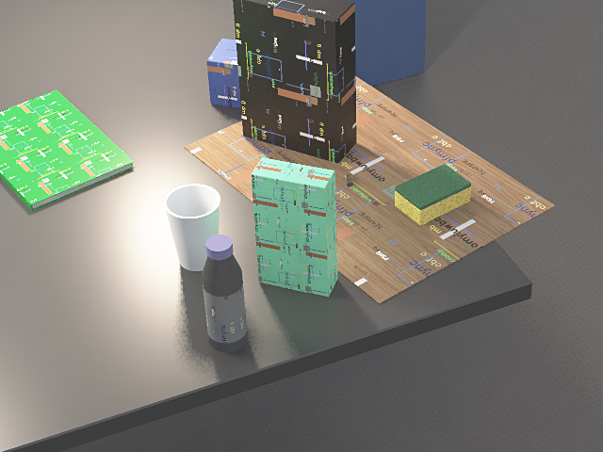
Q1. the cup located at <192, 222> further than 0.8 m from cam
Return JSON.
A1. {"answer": true}

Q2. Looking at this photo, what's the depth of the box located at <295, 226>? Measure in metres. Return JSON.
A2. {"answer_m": 1.60}

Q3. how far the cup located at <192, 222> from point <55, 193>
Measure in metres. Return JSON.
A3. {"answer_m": 0.27}

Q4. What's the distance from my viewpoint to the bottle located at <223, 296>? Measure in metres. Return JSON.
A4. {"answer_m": 1.53}

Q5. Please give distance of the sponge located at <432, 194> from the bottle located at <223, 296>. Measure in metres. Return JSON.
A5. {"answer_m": 0.36}

